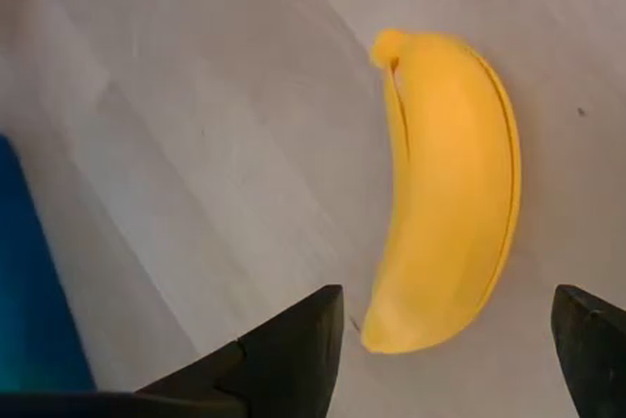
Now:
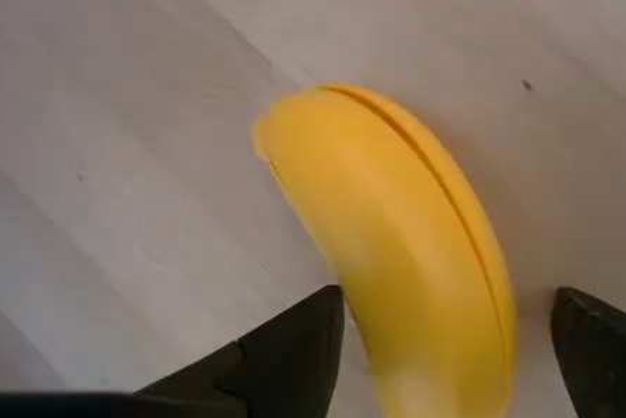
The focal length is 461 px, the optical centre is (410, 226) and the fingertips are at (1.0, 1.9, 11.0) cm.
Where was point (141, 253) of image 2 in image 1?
[243, 204]
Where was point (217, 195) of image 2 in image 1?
[312, 163]
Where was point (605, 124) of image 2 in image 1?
out of view
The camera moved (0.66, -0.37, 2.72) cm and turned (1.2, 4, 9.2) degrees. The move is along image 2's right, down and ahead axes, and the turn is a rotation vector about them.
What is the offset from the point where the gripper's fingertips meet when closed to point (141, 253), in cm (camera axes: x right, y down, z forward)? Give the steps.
Match in image 1: (243, 204)
Lens distortion: small
Without the rotation = (243, 204) rotated by (-1.2, -4, -9.2) degrees = (205, 244)
Disparity in x = 205 - 141 = 64 px
Pixels from centre = 205 - 410 = -205 px
Depth = (focal length * move right - pixels from centre * move ahead) / disparity = (461 * 0.66 - (-205) * 2.72) / 64 = (304.26 - (-557.6)) / 64 = 861.86 / 64 = 13.5 cm
Right of the camera = (x - centre x) * depth / focal length = (141 - 410) * 13.5 / 461 = -7.9 cm
Down from the camera = (y - centre y) * depth / focal length = (253 - 226) * 13.5 / 461 = 0.8 cm
From the fingertips = (right, down, depth) - fingertips = (-7.9, 0.8, 13.5) - (1.0, 1.9, 11.0) = (-8.9, -1.1, 2.5) cm
Between the fingers? no
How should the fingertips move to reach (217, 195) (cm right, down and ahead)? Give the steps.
Match in image 1: (312, 163)
Lens distortion: small
Without the rotation = (312, 163) rotated by (-1.2, -4, -9.2) degrees = (270, 191)
Disparity in x = 270 - 217 = 53 px
Pixels from centre = 270 - 410 = -140 px
Depth = (focal length * move right - pixels from centre * move ahead) / disparity = (461 * 0.66 - (-140) * 2.72) / 53 = (304.26 - (-380.8)) / 53 = 685.06 / 53 = 12.9 cm
Right of the camera = (x - centre x) * depth / focal length = (217 - 410) * 12.9 / 461 = -5.4 cm
Down from the camera = (y - centre y) * depth / focal length = (195 - 226) * 12.9 / 461 = -0.9 cm
From the fingertips = (right, down, depth) - fingertips = (-5.4, -0.9, 12.9) - (1.0, 1.9, 11.0) = (-6.4, -2.8, 1.9) cm
Between the fingers? no
